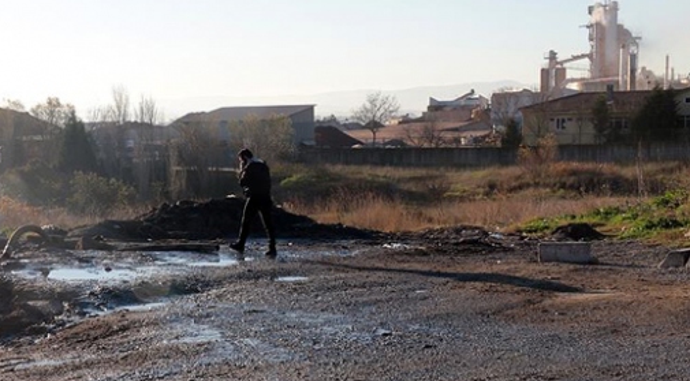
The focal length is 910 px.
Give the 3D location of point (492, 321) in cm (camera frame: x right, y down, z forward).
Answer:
(148, 131, 909)

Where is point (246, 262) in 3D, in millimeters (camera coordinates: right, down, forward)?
(-1469, 1081, 13538)

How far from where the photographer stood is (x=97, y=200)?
130ft

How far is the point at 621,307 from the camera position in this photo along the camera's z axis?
9.21m

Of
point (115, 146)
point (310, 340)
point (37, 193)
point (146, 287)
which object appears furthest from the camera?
point (115, 146)

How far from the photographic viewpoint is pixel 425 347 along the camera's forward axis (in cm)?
802

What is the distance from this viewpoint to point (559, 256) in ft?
43.9

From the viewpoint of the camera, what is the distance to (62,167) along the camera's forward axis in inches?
2220

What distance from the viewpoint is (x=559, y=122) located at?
63822 mm

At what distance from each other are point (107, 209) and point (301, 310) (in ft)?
89.9

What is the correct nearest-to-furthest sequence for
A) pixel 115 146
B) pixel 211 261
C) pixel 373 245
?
pixel 211 261 → pixel 373 245 → pixel 115 146

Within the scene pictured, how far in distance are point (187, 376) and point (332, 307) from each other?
9.67 feet

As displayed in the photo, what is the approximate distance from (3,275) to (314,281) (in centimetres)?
405

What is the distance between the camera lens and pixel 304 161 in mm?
61590

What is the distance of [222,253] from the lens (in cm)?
1490

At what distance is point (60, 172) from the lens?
54.8 metres

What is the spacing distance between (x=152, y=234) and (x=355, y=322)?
30.2 ft

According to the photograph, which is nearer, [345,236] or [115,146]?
[345,236]

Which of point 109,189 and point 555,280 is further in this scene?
point 109,189

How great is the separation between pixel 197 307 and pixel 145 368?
2.50 meters

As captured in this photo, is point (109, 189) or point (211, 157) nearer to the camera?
point (109, 189)

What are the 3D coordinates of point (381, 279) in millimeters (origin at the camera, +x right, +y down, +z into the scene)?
(482, 1160, 11850)

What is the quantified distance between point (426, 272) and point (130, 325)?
15.2ft
